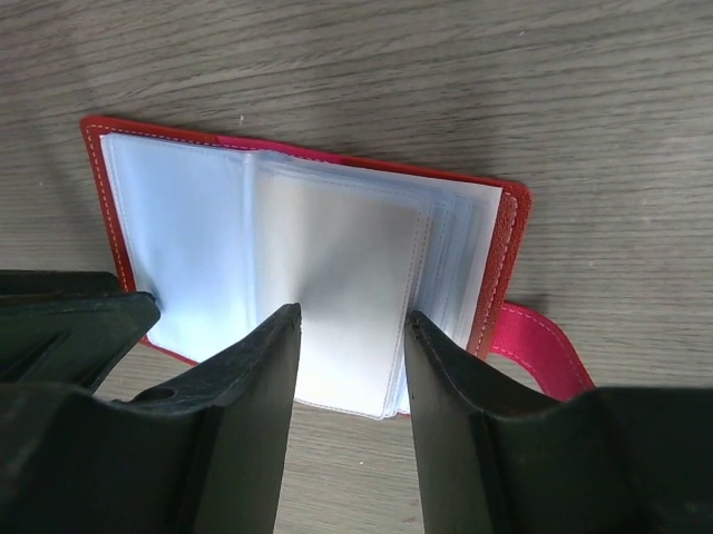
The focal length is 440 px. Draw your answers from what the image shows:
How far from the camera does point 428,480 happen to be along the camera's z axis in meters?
0.098

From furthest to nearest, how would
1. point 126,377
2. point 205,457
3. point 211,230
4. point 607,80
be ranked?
point 126,377
point 211,230
point 607,80
point 205,457

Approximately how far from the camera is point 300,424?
207 millimetres

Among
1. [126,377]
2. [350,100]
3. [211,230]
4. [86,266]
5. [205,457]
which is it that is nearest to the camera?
[205,457]

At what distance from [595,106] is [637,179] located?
0.023m

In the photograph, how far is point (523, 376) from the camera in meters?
0.157

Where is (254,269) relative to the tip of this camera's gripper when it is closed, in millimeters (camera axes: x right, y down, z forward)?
(-36, -17, 13)

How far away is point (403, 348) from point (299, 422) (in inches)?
3.32

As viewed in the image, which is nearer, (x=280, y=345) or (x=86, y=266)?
(x=280, y=345)

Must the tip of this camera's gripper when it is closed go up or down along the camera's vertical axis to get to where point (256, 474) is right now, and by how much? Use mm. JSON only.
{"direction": "down", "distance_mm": 24}

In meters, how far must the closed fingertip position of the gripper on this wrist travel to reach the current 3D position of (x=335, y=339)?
0.018

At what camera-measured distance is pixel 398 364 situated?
16.1 cm

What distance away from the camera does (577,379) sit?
128 millimetres

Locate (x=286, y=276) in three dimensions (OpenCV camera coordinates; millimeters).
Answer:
(-26, 4, 158)

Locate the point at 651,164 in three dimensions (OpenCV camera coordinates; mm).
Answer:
(77, -27, 114)

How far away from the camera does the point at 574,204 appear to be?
0.408 feet

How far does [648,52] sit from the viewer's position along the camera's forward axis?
0.103m

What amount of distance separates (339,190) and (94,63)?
0.322 feet

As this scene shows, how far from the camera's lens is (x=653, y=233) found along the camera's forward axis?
12.1cm

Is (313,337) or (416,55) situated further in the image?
(313,337)

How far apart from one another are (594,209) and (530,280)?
29 mm

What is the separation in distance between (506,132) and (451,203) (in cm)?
2.4

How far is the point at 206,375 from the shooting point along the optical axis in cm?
8.7

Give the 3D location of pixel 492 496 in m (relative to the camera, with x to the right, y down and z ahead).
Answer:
(0.019, 0.032, 0.060)

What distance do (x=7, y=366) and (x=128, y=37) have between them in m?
0.113

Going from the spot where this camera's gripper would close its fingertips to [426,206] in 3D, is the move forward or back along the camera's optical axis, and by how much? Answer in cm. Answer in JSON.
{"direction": "back", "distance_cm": 1.8}

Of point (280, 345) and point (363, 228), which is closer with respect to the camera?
point (280, 345)
